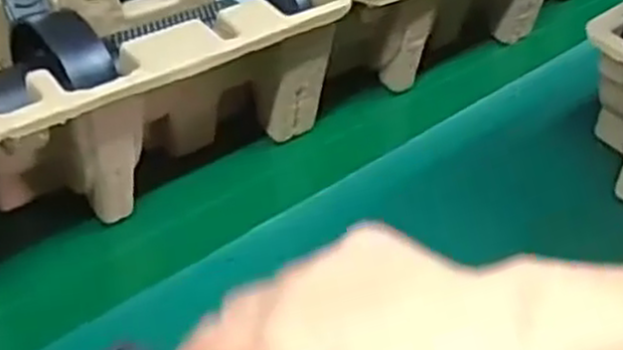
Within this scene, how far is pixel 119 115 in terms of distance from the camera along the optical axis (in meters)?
0.41

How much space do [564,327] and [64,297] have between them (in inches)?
12.17

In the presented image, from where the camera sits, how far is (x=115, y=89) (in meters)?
0.40

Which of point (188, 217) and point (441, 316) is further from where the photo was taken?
point (188, 217)

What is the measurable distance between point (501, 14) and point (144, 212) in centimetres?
33.3

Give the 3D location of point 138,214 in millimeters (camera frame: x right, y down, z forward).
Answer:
(-105, 24, 485)

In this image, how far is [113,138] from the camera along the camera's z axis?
425mm

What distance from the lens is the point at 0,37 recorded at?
473mm

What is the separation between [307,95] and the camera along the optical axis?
0.52m

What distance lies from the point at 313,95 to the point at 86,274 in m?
0.18

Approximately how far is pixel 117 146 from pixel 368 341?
0.22 metres

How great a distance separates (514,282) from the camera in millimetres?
258

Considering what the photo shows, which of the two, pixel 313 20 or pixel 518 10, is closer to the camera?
pixel 313 20

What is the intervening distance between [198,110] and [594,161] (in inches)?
11.16

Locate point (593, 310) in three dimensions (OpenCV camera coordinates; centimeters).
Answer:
(9.1, 4.4, 24.2)

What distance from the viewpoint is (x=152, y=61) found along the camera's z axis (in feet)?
1.34

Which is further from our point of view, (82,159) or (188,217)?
(188,217)

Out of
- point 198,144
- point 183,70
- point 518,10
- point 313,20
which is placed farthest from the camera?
point 518,10

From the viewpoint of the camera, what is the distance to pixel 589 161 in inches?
21.48

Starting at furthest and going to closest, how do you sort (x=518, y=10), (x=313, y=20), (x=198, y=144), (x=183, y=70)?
(x=518, y=10), (x=198, y=144), (x=313, y=20), (x=183, y=70)

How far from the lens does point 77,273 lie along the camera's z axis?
46.4 cm

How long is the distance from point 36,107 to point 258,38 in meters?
0.13

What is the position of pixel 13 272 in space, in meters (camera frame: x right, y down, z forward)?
(-0.167, 0.055, 0.456)
